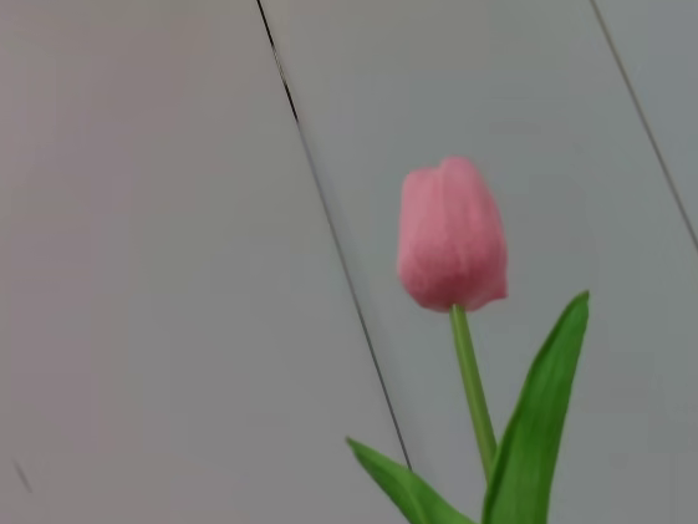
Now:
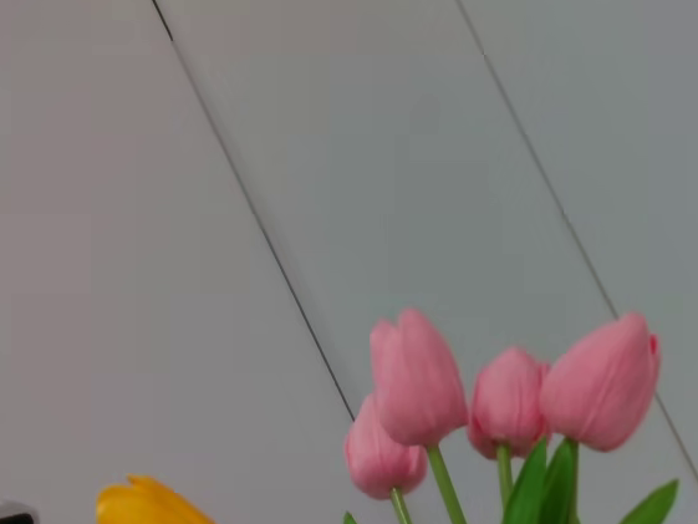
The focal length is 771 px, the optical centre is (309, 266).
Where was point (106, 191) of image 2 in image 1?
[207, 300]
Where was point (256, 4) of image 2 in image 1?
[408, 107]
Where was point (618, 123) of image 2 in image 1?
out of view
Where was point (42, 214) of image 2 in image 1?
[133, 319]
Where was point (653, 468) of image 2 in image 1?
out of view
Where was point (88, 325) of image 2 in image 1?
[163, 456]
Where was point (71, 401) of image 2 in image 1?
out of view
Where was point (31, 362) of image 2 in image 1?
[93, 490]
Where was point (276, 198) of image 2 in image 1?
[401, 335]
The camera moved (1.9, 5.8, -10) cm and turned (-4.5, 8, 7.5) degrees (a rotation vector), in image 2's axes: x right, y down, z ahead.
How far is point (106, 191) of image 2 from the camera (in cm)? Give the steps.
Match in image 1: (207, 300)
Lens distortion: small
With the camera's turn undone = (207, 300) rotated by (4.5, -8, -7.5) degrees = (97, 260)
Disparity in y = 260 - 191 = 69 px
Pixels from centre = 260 - 266 = -6 px
Depth = (focal length * move down - pixels from centre * move ahead) / disparity = (771 * 5.8 - (-6) * (-10)) / 69 = (4471.8 - 60) / 69 = 4411.8 / 69 = 63.9 cm
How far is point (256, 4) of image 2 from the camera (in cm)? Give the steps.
Match in image 1: (408, 107)
Lens distortion: small
With the camera's turn undone = (408, 107) rotated by (4.5, -8, -7.5) degrees = (275, 39)
Disparity in y = 39 - 4 = 35 px
Pixels from centre = 39 - 266 = -227 px
Depth = (focal length * move down - pixels from centre * move ahead) / disparity = (771 * 5.8 - (-227) * (-10)) / 35 = (4471.8 - 2270) / 35 = 2201.8 / 35 = 62.9 cm
